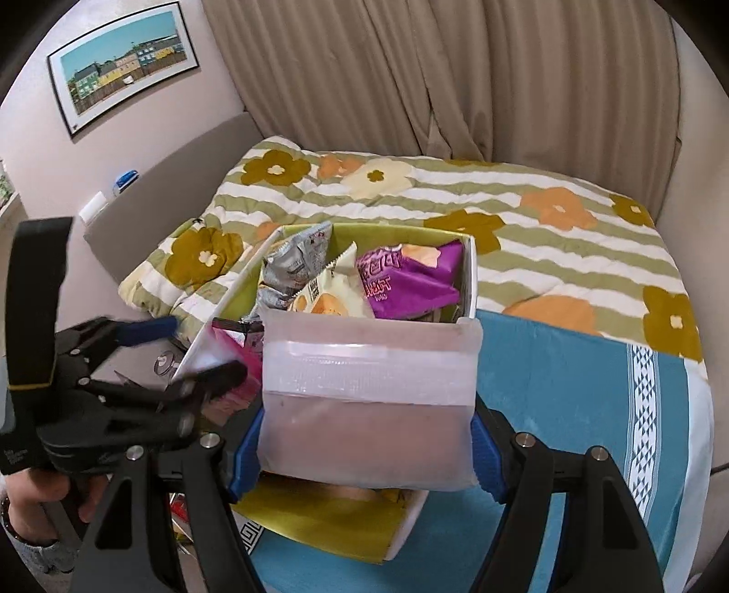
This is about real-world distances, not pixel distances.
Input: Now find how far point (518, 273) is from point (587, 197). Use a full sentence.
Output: The Euclidean distance from point (587, 197) to point (518, 273) measures 61.9 cm.
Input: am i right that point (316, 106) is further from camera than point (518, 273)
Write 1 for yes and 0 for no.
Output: 1
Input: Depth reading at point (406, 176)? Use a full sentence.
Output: From where the picture was taken, point (406, 176) is about 103.2 cm away.
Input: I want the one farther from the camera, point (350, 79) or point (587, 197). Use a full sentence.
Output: Measured from the camera, the farther of point (350, 79) and point (587, 197) is point (350, 79).
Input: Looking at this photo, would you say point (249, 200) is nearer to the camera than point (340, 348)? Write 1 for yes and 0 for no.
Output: 0
